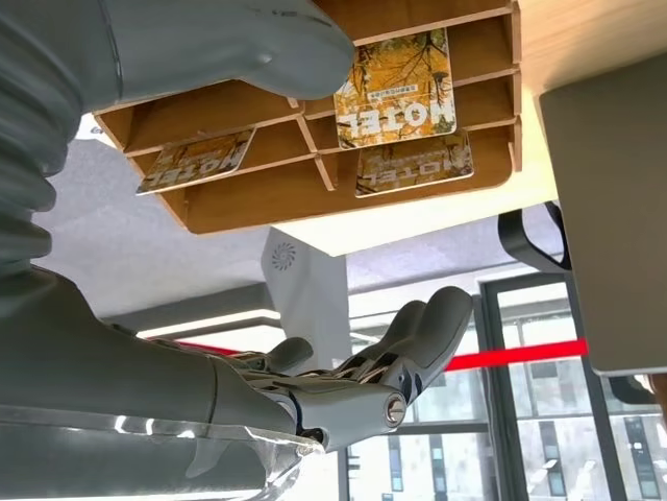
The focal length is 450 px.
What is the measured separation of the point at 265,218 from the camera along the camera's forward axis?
0.27 m

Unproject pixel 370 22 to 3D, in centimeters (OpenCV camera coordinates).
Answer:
(1.6, -9.9, 19.6)

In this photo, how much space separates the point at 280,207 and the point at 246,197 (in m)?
0.03

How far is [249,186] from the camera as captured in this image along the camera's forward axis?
0.28 metres

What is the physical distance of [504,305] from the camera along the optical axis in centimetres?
361.7

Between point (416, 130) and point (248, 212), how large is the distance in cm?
11.9

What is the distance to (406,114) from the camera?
209mm

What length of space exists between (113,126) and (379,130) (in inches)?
5.47

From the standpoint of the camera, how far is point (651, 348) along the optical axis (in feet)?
0.69

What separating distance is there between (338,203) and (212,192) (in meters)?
0.09

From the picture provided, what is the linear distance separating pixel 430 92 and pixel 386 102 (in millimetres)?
21

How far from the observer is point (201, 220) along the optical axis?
28.7 centimetres

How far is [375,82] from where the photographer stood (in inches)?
8.38

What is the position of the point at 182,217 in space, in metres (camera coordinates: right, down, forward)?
(-0.095, -0.021, 0.289)

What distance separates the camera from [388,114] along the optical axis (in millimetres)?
211

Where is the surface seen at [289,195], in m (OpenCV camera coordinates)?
(-0.026, -0.033, 0.273)

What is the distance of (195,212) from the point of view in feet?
0.95
